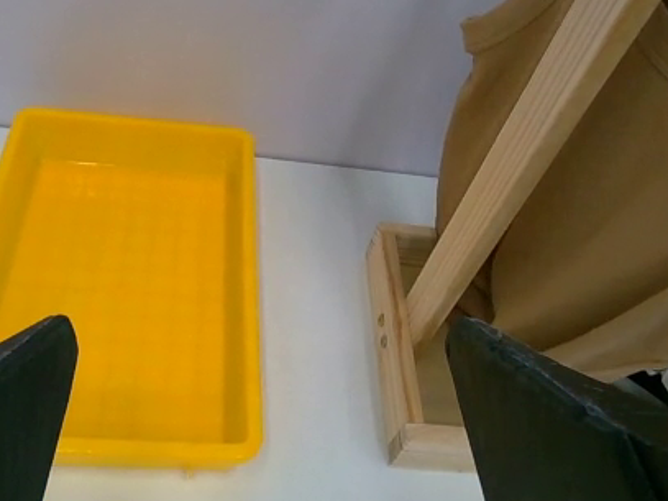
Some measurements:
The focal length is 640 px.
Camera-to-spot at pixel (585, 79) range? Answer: 36.4cm
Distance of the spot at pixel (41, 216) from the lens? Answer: 62.0cm
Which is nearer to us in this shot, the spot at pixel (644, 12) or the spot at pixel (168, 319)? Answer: The spot at pixel (644, 12)
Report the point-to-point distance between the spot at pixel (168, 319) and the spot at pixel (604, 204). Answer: 37.1cm
